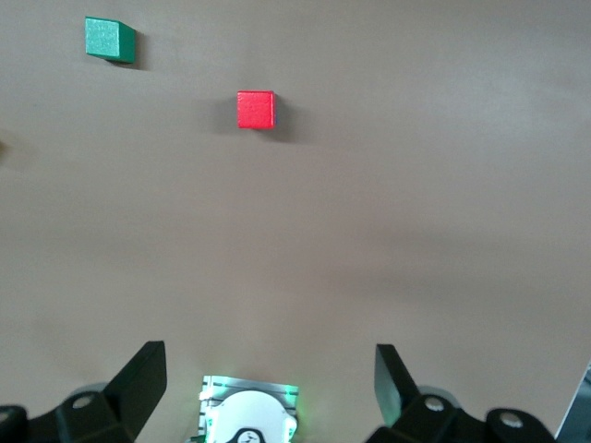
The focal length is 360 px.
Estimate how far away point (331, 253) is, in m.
0.65
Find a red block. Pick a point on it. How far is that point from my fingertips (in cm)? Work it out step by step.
Where the fingertips would meet: at (274, 353), depth ≈ 16.4 cm
Red block: at (255, 103), depth ≈ 51.6 cm
Ahead = object depth - fingertip depth = 51.6 - 16.4 = 35.2 cm
Right of the fingertips ≈ -5.1 cm
Down from the fingertips ≈ -23.2 cm
Straight-line distance = sqrt(ahead^2 + right^2 + down^2) = sqrt(35.2^2 + (-5.1)^2 + (-23.2)^2) = 42.5 cm
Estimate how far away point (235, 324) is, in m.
0.69
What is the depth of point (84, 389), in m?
0.73
